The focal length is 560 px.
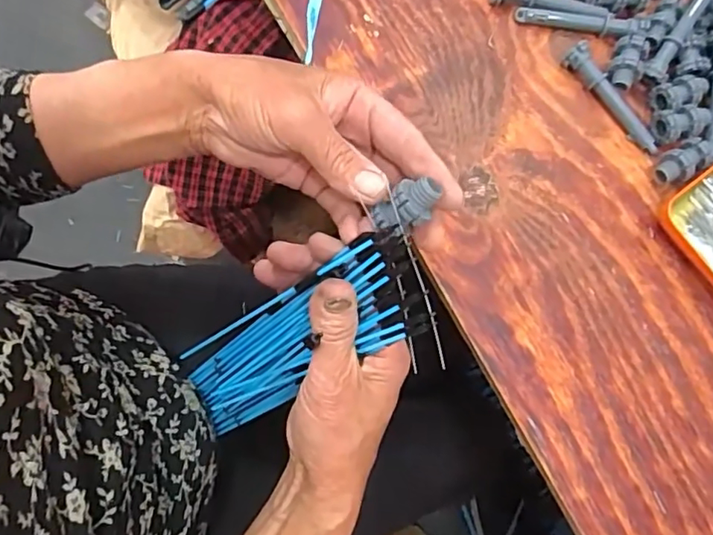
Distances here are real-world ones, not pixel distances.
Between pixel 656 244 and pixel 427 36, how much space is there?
22.3 centimetres

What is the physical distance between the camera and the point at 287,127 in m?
0.276

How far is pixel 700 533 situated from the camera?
34.0cm

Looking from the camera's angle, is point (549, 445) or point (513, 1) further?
point (513, 1)

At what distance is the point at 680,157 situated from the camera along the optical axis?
0.384 metres

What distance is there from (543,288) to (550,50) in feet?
0.611

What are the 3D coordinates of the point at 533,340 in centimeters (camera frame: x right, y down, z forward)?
(11.6, 4.7, 36.1)

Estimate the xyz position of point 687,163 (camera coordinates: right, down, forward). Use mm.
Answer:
(230, -72, 382)

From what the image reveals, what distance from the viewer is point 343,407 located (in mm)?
295

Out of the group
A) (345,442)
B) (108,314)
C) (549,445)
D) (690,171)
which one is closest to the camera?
(345,442)

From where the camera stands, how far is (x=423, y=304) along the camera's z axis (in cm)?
27.7

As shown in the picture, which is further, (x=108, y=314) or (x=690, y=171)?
(x=108, y=314)

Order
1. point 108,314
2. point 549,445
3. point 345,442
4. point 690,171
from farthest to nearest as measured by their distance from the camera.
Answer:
1. point 108,314
2. point 690,171
3. point 549,445
4. point 345,442

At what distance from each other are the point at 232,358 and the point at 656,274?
12.50 inches

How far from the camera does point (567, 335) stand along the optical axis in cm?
36.2

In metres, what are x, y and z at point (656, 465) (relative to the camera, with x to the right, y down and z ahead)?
(0.189, 0.125, 0.347)

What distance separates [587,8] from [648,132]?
0.349ft

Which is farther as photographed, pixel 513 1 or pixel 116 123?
pixel 513 1

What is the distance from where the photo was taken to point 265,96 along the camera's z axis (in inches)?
10.82

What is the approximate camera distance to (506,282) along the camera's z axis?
37.0 cm

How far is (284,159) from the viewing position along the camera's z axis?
12.74 inches

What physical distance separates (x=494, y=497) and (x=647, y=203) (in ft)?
2.669

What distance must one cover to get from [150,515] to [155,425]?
68 millimetres
